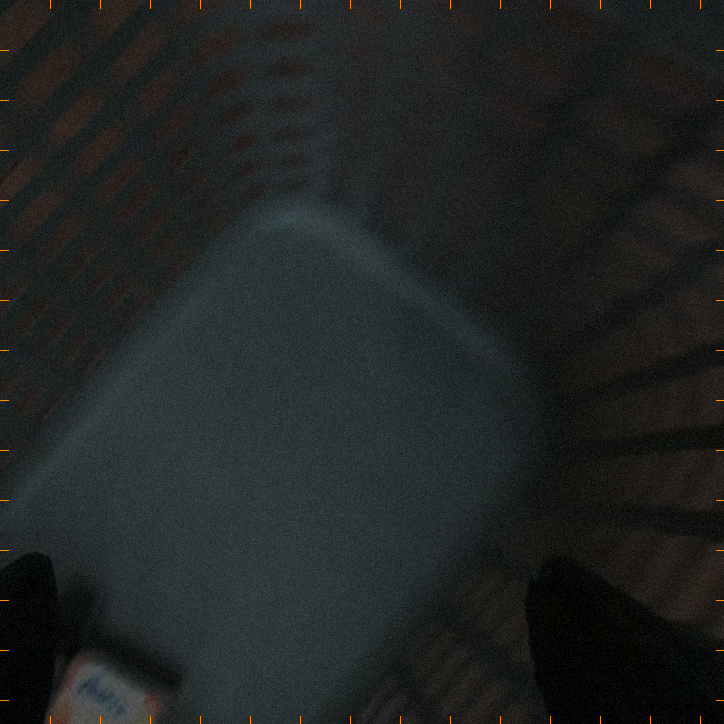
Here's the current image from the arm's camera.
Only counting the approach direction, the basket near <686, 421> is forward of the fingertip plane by 14 cm.
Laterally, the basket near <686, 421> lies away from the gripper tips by 15 cm to the right.
